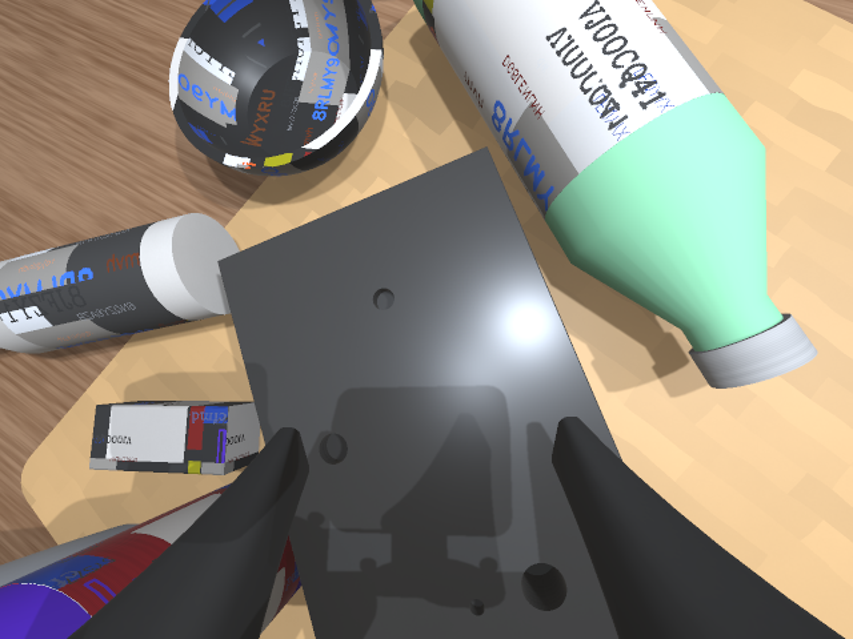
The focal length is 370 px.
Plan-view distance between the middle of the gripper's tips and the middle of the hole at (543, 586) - 6.0 cm
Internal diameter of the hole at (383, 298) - 0.9 cm
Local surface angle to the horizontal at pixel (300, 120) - 0 deg
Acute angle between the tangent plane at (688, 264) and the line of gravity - 51 deg
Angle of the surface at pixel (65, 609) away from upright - 0 deg
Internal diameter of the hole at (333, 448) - 1.1 cm
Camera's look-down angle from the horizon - 78 deg
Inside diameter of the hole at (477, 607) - 0.5 cm
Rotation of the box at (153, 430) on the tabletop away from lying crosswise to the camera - 0 deg
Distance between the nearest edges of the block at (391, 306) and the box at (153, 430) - 2.2 cm
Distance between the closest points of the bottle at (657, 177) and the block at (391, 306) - 0.8 cm
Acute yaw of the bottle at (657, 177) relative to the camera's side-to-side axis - 64 deg
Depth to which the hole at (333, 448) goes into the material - 0.7 cm
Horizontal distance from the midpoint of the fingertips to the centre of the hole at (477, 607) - 6.0 cm
